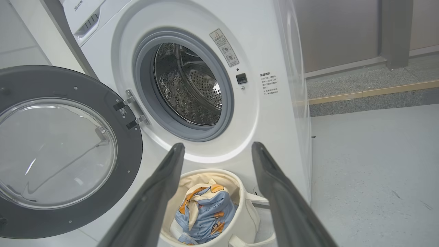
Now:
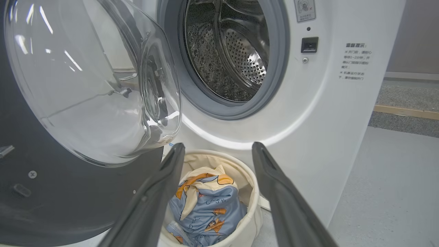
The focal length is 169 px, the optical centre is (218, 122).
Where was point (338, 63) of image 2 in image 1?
[260, 86]
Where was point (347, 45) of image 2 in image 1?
[260, 75]
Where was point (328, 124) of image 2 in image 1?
[271, 125]
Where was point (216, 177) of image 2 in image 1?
[209, 188]
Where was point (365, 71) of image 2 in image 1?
[276, 87]
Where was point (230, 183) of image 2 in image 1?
[221, 189]
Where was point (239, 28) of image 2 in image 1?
[199, 68]
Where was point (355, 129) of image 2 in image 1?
[287, 123]
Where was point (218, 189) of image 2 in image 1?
[213, 196]
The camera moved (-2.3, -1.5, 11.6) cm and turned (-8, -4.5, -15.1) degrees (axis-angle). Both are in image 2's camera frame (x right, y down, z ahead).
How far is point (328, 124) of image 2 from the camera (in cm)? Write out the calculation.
Match in image 1: (271, 125)
Lens distortion: small
Corrected for the turn = (271, 125) rotated by (8, 4.5, 15.1) degrees = (286, 117)
Parallax in x = 286 − 328 = -42 px
Pixels from centre = 286 − 218 = 68 px
Depth = (focal length × move right − pixels from centre × move ahead) ÷ parallax = (169 × (-2.3) − 68 × 11.6) ÷ (-42) = (-388.7 − 788.8) ÷ (-42) = -1177.5 ÷ (-42) = 28.0 cm
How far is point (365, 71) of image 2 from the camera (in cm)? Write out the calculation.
Match in image 1: (276, 87)
Lens distortion: too large to triangulate
Estimated depth ≈ 21.4 cm
